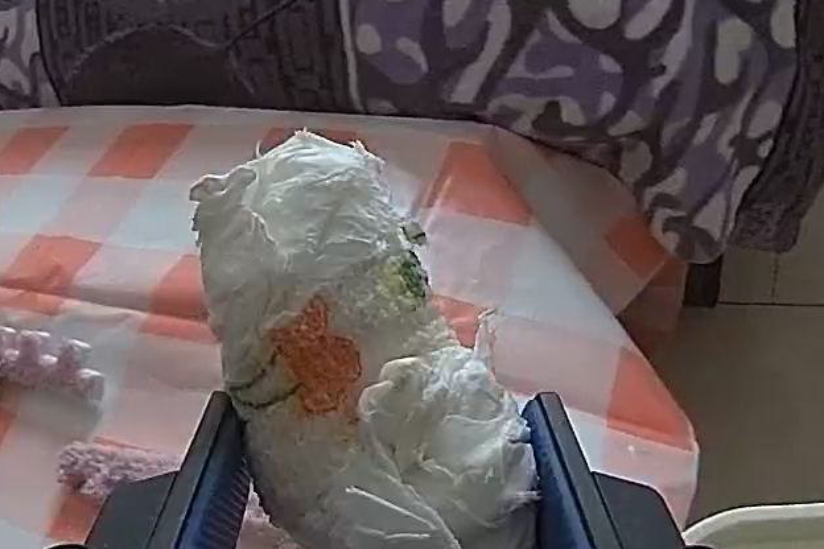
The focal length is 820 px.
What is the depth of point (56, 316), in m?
0.404
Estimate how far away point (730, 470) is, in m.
0.528
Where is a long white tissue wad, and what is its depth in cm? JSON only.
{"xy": [392, 461], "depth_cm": 10.2}
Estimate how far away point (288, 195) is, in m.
0.120
